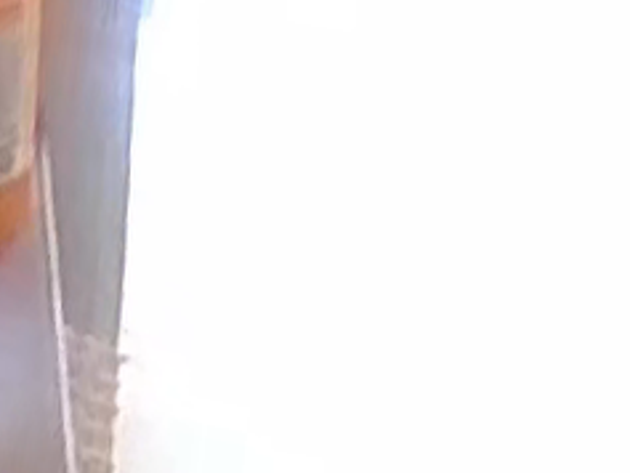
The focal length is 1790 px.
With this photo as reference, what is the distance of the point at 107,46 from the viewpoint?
0.937 metres

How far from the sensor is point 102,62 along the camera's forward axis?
94.4cm

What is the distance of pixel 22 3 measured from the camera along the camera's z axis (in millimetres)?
687

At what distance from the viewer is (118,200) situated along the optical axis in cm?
102.7

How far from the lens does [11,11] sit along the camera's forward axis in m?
0.685
